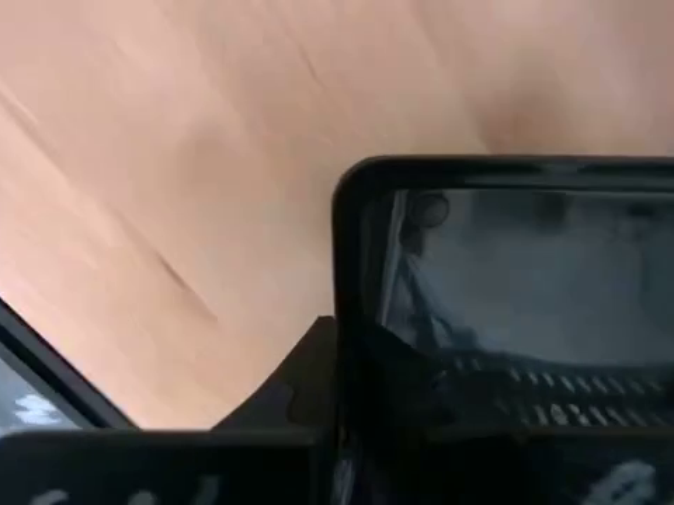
Depth to the black perforated plastic basket near (560,323), please. (in cm) Number only. 13.5
What is the distance between the camera and the spot at (115,164), in cm? Number only. 12.0
What distance separates the spot at (385,84) from the camera, in cm? Number only. 11.0
Guess how far the spot at (556,389) is from the lens. (in cm) Number only. 14.2
what is distance of the spot at (104,349) to the camera
(in cm) Number only. 14.5
